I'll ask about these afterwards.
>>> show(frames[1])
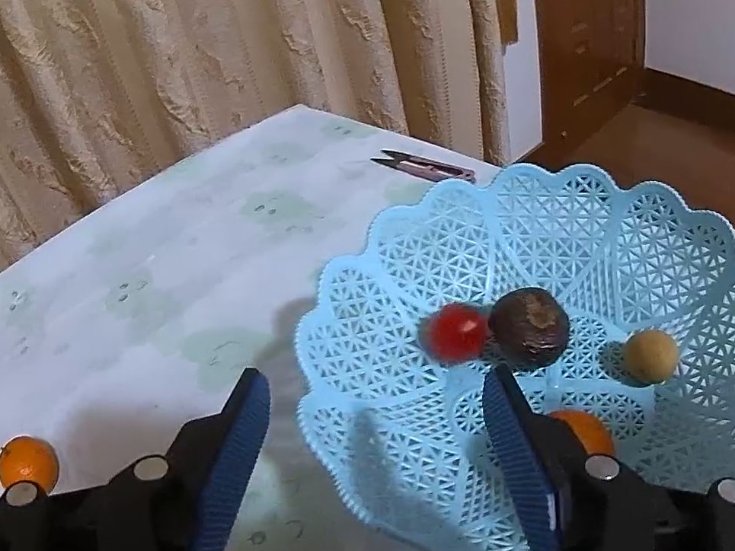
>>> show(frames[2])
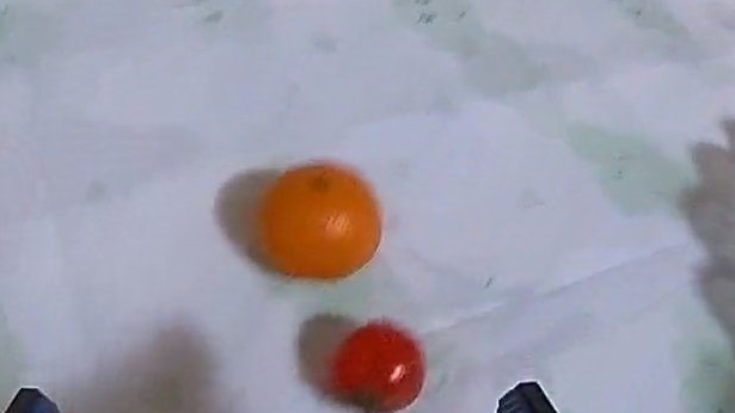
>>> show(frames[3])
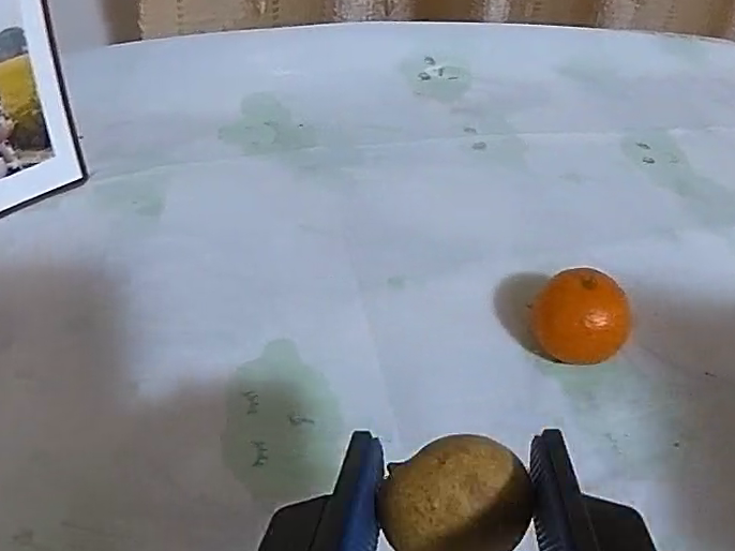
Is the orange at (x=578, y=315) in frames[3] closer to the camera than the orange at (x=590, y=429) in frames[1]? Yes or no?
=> No
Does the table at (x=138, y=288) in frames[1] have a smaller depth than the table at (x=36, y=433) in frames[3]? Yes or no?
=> No
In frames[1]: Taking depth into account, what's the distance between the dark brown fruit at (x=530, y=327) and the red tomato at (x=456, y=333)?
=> 1.4 in
